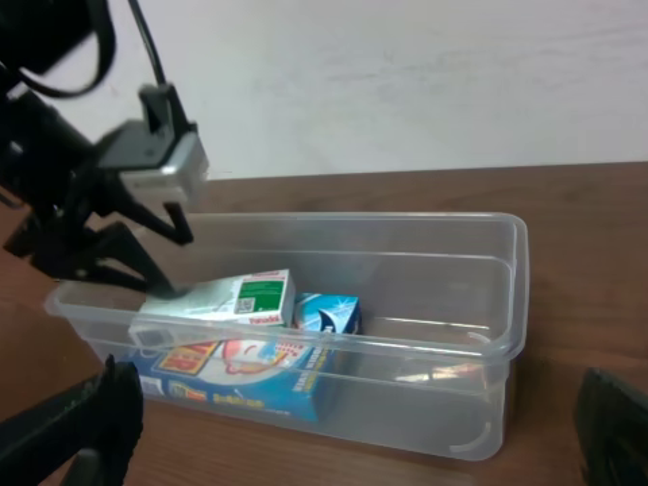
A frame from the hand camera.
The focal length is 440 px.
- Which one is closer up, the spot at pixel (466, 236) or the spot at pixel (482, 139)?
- the spot at pixel (466, 236)
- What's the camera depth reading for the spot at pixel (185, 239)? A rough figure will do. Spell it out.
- thirty-seven centimetres
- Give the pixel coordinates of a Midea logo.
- not in view
